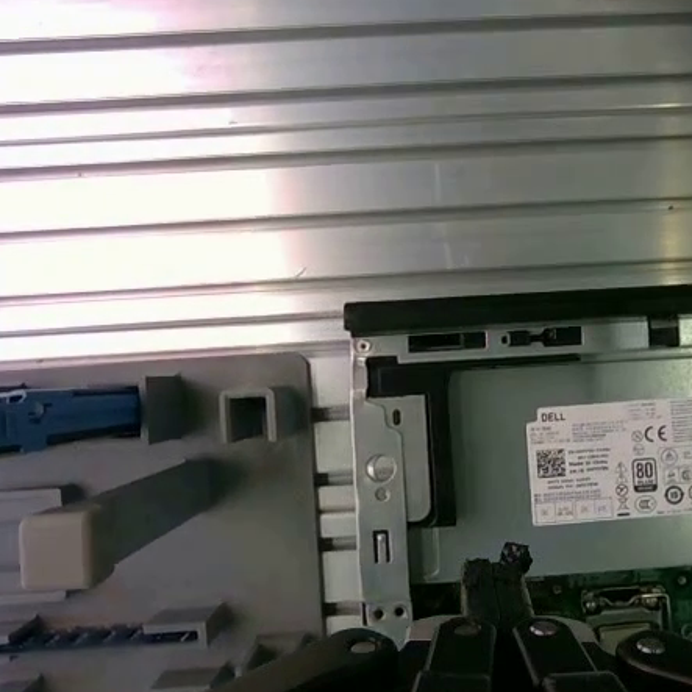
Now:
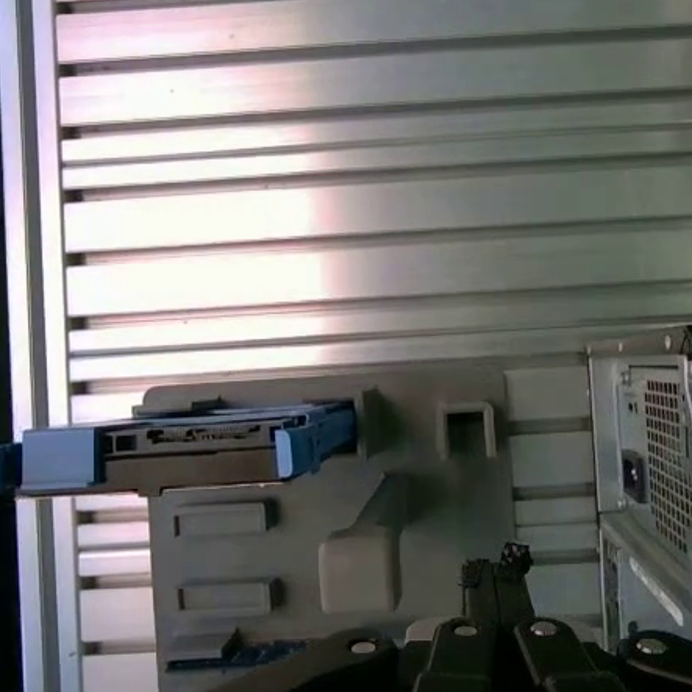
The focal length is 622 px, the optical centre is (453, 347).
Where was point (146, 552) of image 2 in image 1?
out of view
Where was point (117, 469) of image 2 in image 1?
out of view
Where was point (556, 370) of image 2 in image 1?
hidden
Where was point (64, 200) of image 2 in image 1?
out of view
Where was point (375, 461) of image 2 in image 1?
[175, 446]
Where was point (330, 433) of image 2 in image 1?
[76, 415]
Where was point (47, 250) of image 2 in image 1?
out of view
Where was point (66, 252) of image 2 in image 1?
out of view
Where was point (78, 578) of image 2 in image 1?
out of view
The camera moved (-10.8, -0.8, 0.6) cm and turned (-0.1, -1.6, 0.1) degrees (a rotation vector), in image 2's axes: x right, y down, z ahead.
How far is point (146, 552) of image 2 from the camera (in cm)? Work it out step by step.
In image 1: out of view, so can't triangulate
Depth ≈ 37.3 cm
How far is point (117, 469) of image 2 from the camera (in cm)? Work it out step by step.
In image 1: out of view, so can't triangulate
Depth ≈ 22.2 cm
